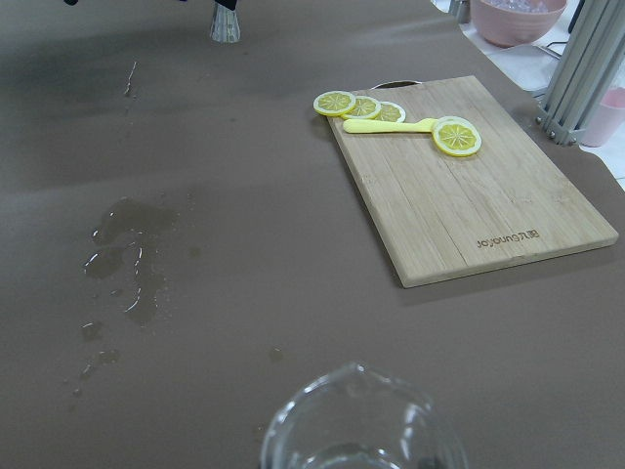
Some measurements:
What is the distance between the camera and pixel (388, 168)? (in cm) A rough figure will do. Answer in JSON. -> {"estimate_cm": 53}
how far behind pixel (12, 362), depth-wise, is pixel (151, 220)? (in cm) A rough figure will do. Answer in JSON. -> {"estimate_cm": 11}
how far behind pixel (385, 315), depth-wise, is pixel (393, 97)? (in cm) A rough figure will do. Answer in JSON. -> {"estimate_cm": 21}
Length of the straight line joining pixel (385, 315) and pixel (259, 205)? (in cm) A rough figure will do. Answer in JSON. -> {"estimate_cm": 19}
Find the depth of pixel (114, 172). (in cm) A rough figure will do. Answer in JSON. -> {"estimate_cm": 55}
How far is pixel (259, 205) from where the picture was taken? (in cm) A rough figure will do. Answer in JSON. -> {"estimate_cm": 52}
